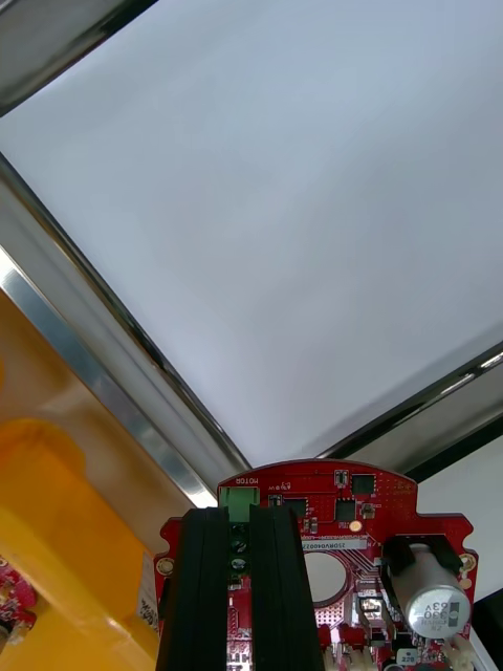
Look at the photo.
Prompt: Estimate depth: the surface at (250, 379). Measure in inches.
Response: 8.0 inches.

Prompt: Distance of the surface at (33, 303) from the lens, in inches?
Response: 6.2 inches.

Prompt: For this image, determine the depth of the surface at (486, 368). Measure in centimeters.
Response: 20.8 centimeters.

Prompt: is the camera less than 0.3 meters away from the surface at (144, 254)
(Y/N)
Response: Y.

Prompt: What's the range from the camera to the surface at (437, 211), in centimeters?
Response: 18.7 centimeters.

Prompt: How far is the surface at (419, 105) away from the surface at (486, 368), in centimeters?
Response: 13.0 centimeters.

